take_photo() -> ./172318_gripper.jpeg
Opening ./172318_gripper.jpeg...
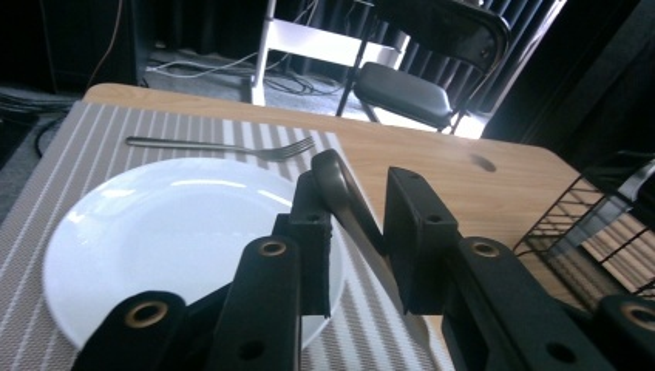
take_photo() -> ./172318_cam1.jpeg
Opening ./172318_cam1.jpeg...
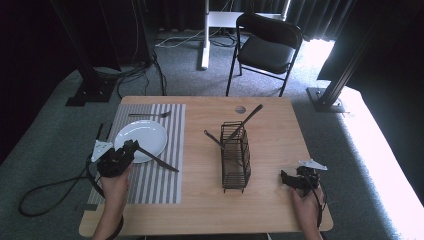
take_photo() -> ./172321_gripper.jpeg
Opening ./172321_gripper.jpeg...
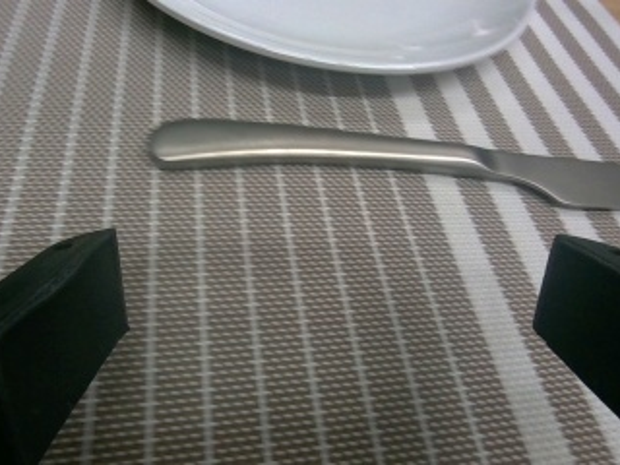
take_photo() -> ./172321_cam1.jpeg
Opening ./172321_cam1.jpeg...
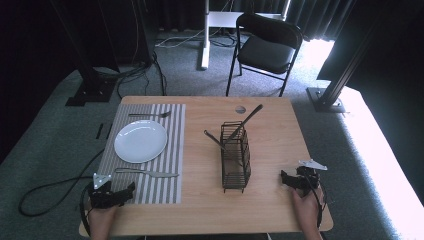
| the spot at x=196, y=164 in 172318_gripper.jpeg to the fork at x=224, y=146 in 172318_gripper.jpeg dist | 6.1 centimetres |
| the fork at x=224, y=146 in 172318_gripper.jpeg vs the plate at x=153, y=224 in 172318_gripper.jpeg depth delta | 10.2 centimetres |
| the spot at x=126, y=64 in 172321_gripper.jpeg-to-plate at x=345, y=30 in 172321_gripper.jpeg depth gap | 3.1 centimetres |
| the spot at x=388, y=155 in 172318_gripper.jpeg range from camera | 47.1 centimetres |
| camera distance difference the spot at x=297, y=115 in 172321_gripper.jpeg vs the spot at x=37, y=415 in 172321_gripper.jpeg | 9.4 centimetres |
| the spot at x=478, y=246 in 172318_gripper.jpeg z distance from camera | 7.2 centimetres |
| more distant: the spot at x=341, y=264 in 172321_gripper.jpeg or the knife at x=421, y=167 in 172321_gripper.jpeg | The knife at x=421, y=167 in 172321_gripper.jpeg |
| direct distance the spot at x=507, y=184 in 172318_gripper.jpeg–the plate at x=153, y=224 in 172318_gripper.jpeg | 47.8 centimetres |
